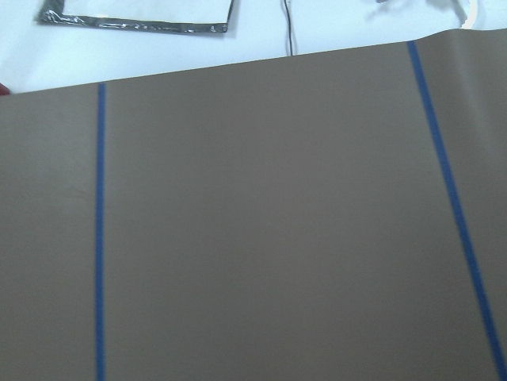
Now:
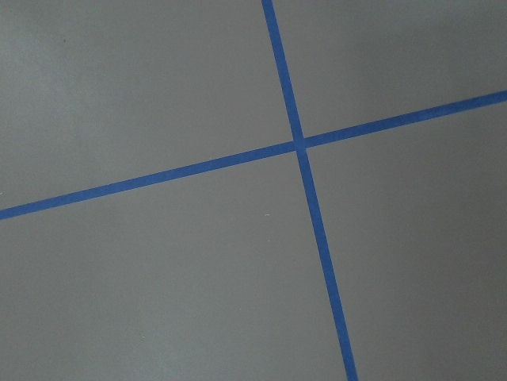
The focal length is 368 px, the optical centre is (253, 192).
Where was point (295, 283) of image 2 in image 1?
out of view
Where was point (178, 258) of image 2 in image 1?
out of view
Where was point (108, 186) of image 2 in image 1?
out of view
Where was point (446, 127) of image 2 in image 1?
out of view
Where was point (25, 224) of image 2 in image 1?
out of view
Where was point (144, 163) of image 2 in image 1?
out of view
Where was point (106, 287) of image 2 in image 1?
out of view
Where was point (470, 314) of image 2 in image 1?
out of view
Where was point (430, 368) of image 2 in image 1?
out of view
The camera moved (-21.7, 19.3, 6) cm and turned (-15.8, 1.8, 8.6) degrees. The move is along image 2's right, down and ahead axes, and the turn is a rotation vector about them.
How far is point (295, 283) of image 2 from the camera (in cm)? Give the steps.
In image 1: out of view, so can't triangulate
Depth ≈ 35.6 cm
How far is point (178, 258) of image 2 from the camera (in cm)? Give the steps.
In image 1: out of view, so can't triangulate
Depth ≈ 36.4 cm
